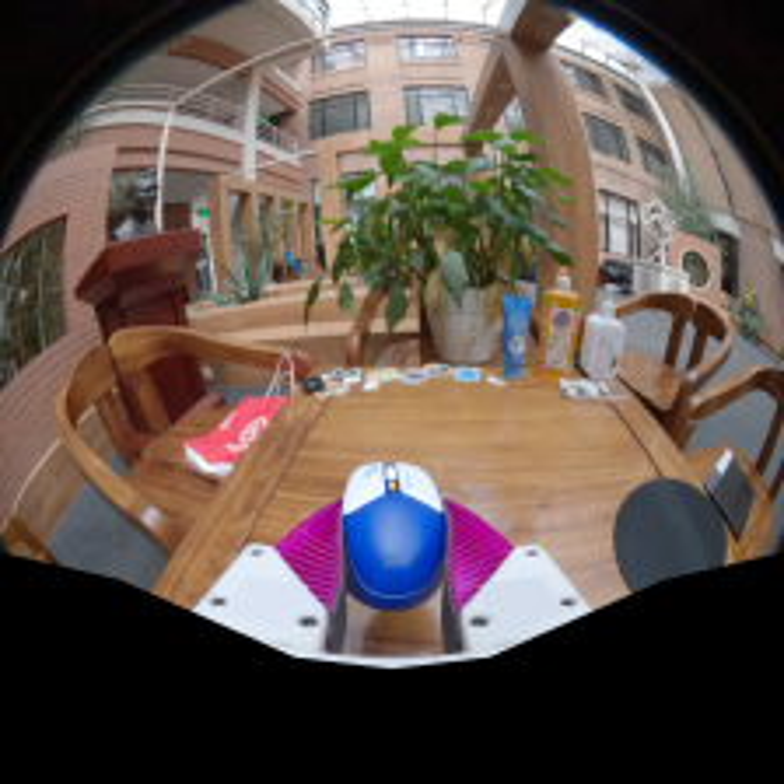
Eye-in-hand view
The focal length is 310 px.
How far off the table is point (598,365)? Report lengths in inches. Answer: It's 1.4 inches up.
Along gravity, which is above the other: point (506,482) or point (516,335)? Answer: Point (516,335) is higher.
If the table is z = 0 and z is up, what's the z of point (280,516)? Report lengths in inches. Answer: Its height is 0.0 inches.
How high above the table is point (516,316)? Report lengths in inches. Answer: It's 4.8 inches up.
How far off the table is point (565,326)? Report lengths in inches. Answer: It's 4.5 inches up.
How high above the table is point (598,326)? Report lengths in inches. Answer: It's 4.6 inches up.
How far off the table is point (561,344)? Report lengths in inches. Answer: Its height is 3.0 inches.
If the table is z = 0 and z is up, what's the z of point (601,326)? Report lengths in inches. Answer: It's 4.6 inches up.
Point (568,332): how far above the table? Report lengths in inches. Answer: Its height is 4.0 inches.
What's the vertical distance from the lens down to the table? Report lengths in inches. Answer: It's 10.2 inches up.
